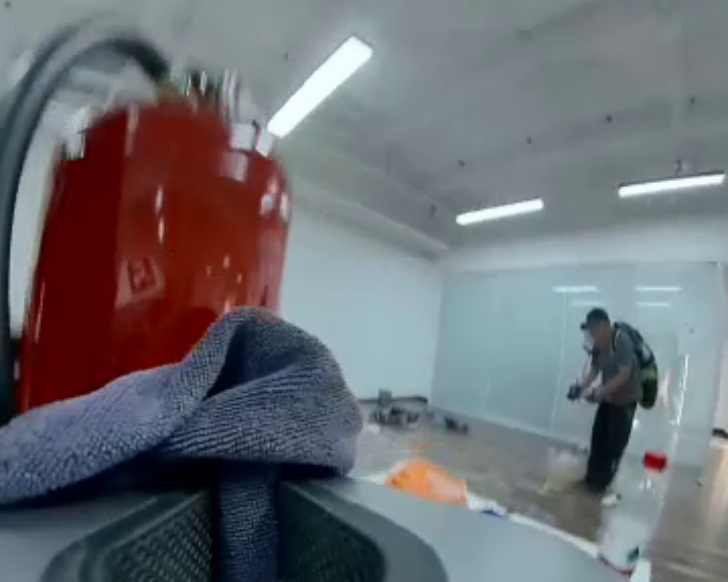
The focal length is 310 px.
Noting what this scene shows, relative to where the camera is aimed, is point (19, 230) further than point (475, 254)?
No

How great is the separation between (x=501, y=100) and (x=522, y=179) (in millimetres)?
1797

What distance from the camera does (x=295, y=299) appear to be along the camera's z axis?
4.553 m

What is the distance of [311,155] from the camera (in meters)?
4.297

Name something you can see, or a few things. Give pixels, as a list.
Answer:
- cloth (197, 410)

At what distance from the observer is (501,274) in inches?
218.78

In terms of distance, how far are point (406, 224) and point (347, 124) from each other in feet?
6.759

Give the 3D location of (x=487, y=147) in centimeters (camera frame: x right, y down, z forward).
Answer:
(184.2, -201.4, 441.3)

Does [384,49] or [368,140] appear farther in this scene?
[368,140]

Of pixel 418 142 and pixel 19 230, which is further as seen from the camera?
pixel 418 142

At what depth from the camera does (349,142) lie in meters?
4.433

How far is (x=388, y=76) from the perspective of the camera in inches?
127.14

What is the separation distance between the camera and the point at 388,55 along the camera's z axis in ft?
9.644

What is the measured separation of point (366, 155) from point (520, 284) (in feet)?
10.560

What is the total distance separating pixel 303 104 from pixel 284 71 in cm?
105.8

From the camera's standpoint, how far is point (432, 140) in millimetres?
4369

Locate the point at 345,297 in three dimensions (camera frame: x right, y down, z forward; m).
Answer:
(-0.292, 0.097, 5.167)

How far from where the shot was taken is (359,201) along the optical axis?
4.862m
